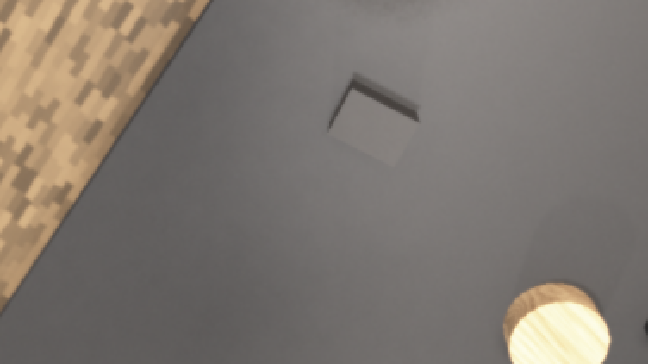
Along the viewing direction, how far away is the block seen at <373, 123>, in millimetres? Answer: roughly 349 millimetres
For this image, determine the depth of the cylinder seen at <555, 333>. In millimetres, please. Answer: roughly 386 millimetres
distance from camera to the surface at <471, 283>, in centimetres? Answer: roughly 40.1 centimetres
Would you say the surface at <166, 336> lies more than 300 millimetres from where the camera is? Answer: yes
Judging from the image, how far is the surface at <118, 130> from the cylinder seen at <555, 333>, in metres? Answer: roughly 0.889 metres
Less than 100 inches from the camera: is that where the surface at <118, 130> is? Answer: yes
